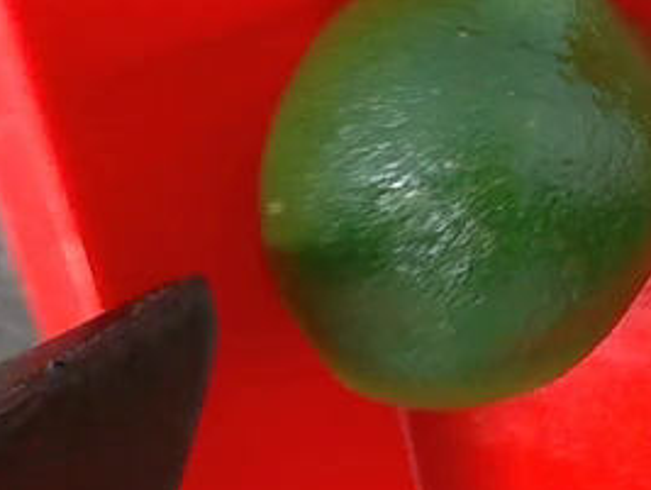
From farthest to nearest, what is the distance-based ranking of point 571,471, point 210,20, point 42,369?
1. point 571,471
2. point 210,20
3. point 42,369

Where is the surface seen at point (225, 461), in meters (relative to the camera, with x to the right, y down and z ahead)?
(-0.016, 0.037, 0.174)

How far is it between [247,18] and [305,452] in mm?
84

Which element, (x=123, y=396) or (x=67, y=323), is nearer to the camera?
(x=123, y=396)

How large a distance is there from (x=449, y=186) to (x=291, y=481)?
0.08m

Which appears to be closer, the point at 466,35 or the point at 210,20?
the point at 466,35

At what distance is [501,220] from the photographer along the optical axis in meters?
0.13

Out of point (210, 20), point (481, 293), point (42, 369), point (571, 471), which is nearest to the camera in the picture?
point (42, 369)

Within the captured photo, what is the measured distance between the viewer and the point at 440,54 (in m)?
0.13

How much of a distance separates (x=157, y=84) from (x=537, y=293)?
0.07 meters

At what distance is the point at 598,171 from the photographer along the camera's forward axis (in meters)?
0.13

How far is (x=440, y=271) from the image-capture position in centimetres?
14.1

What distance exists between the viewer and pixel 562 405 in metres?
0.21

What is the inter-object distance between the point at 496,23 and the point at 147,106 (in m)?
0.06

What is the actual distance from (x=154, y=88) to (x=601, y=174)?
7.1 centimetres

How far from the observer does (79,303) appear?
0.497 ft

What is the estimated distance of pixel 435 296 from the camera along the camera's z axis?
0.469 ft

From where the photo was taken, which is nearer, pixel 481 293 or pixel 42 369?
pixel 42 369

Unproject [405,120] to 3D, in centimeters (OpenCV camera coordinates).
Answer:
(1.1, -1.7, 13.5)

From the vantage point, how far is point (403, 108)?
135 mm

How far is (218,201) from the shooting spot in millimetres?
170

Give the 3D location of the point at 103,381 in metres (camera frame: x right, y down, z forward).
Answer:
(-0.025, 0.016, 0.121)

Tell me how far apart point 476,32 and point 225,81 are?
0.06 m
